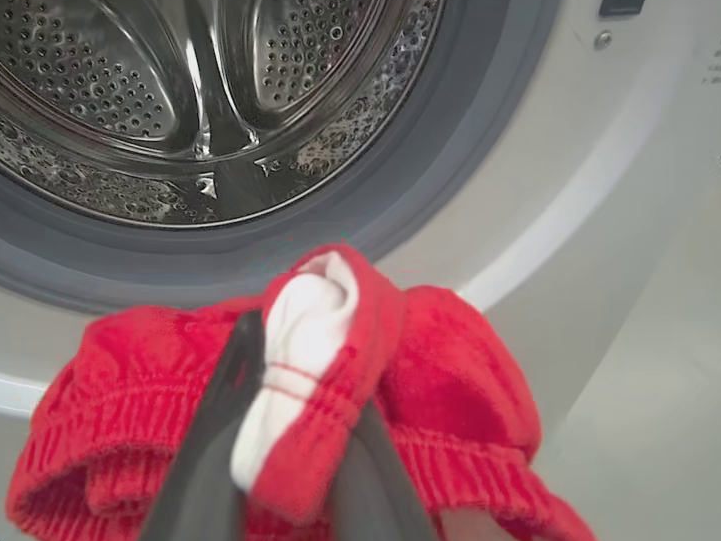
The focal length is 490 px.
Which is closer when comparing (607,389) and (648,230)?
(648,230)

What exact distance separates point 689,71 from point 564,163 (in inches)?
2.58

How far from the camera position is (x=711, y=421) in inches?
23.53

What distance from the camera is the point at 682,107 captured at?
0.255 meters

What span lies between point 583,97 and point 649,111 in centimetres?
3.2

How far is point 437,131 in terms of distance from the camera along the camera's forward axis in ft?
0.822

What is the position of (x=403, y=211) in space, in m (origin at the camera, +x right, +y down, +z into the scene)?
(0.022, -0.030, 0.264)

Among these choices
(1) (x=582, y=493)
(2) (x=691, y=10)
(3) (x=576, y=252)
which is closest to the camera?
(2) (x=691, y=10)

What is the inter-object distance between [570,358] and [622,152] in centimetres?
18.5

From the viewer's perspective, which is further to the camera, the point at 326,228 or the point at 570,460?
the point at 570,460

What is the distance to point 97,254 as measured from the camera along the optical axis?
0.801ft

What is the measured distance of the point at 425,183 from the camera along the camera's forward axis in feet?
0.839

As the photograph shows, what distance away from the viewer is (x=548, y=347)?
37.7 centimetres

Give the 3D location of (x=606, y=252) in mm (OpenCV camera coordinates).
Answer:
(145, -11, 319)

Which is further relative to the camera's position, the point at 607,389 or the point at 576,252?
the point at 607,389

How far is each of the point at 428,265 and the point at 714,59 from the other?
165 millimetres

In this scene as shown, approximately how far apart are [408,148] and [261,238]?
3.83 inches

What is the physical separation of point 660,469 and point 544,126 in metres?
0.446

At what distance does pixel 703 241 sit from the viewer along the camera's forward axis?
85.3 cm

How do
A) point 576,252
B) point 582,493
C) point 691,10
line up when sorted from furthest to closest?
point 582,493 > point 576,252 > point 691,10

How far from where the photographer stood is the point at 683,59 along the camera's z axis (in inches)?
9.38

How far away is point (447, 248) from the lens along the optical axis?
0.299 meters

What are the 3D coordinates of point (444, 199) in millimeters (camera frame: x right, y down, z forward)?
(44, -37, 269)
